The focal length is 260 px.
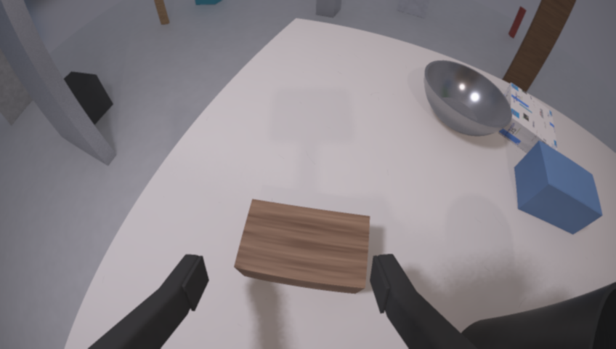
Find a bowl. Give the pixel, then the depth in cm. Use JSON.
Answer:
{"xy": [465, 99], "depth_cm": 24.9}

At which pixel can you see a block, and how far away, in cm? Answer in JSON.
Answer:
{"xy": [304, 247], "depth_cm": 13.8}

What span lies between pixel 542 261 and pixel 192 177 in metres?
0.32

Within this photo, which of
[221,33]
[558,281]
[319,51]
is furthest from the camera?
[221,33]

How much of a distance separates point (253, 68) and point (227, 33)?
173.1 centimetres

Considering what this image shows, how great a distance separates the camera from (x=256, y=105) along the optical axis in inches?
9.50

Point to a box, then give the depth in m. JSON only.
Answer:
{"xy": [528, 121], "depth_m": 0.209}

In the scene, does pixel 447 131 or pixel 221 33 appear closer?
pixel 447 131

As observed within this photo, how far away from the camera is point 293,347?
130 millimetres

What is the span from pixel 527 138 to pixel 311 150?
9.53 inches

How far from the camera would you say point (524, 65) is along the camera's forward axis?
1.26 m

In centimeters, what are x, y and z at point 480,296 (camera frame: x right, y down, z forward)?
(12.7, 8.9, 14.3)

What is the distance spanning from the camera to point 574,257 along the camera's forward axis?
0.490ft

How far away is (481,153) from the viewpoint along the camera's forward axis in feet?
0.71

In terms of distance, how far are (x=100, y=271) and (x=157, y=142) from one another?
1086mm

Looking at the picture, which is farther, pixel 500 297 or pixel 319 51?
pixel 319 51

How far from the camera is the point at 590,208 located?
5.10 inches

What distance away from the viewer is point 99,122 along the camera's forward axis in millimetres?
1145

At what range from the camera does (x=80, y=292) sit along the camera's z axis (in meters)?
0.65

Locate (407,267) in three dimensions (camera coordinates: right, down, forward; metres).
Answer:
(0.068, 0.063, 0.158)
